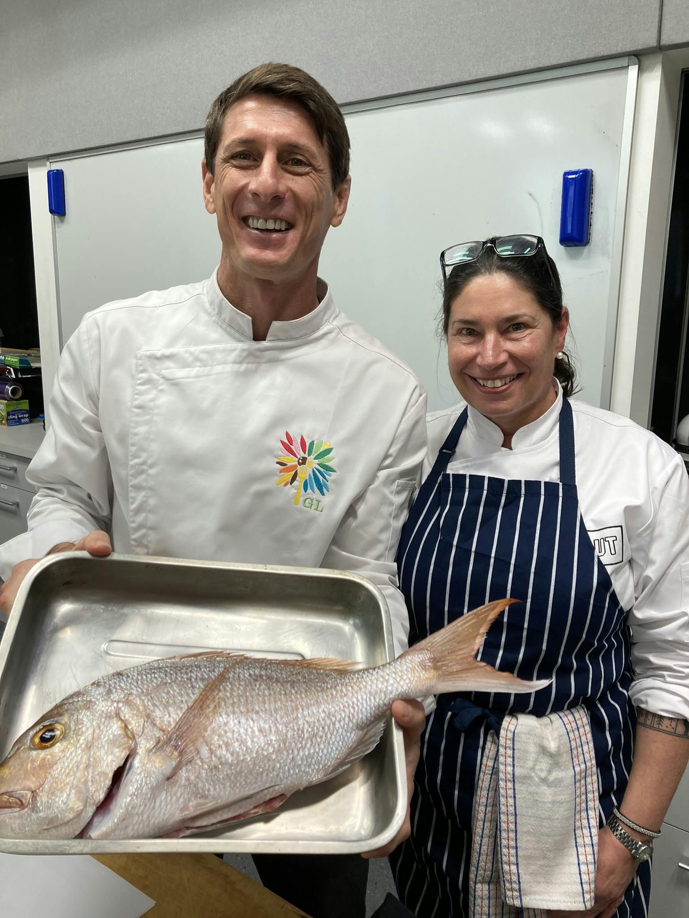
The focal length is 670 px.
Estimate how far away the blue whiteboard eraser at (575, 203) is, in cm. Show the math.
Endpoints: (578, 169), (574, 246)
Actual size ~ 19.3 cm
Size in the image = sqrt((578 - 574)**2 + (246 - 169)**2) = 77 px
Depth = focal length * actual size / size in the image = 670 * 19.3 / 77 = 167.9 cm
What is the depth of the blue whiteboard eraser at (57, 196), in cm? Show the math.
Endpoints: (55, 168), (58, 217)
Actual size ~ 21.0 cm
Size in the image = sqrt((58 - 55)**2 + (217 - 168)**2) = 49 px
Depth = focal length * actual size / size in the image = 670 * 21.0 / 49 = 287.1 cm
